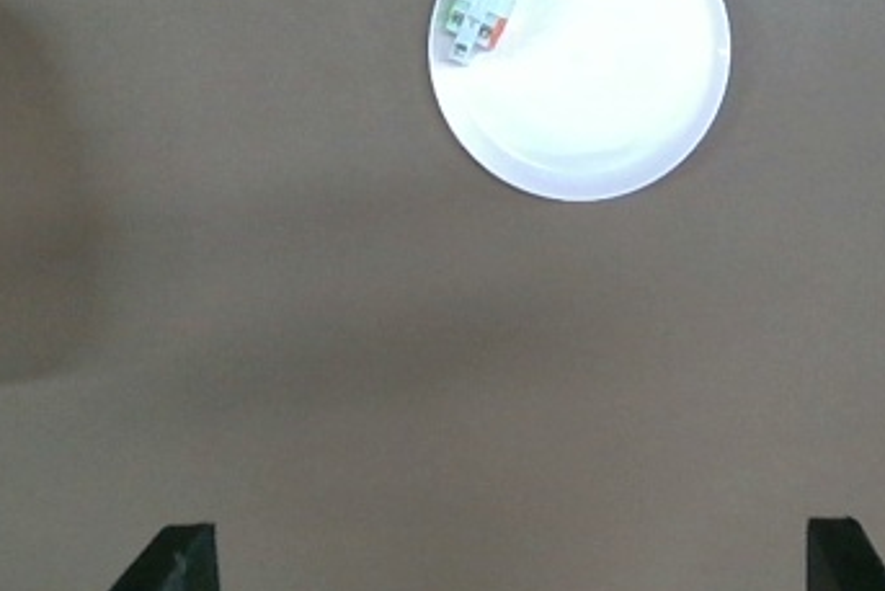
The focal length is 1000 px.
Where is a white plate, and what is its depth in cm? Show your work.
Location: (599, 89)
Edge pixels: (429, 49), (728, 49)
Apparent size = 728 - 429 = 299 px
True size: about 18.3 cm
Distance = focal length * true size / apparent size = 1000 * 18.3 / 299 = 61.2 cm
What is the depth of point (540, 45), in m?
0.622
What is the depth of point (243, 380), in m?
0.661
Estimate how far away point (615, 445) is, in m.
0.661
